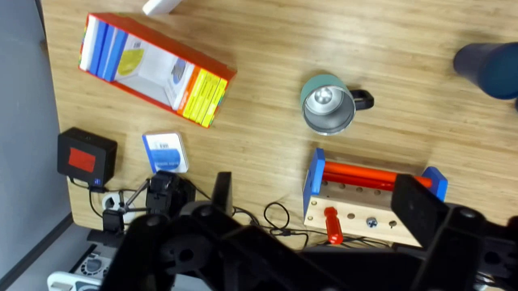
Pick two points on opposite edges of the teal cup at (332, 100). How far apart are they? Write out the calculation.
True size: about 11.6 cm
Edges: (313, 76), (350, 123)
Size in pixels = sqrt((350 - 313)^2 + (123 - 76)^2) = 60 px
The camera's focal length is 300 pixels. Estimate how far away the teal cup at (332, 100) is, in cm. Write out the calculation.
Depth = focal length * true size / size in pixels = 300 * 11.6 / 60 = 58.0 cm
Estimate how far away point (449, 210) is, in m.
0.120
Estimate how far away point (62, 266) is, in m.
1.544
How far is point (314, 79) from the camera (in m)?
0.572
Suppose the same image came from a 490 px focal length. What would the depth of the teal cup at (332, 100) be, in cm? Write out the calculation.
Depth = focal length * true size / size in pixels = 490 * 11.6 / 60 = 94.7 cm
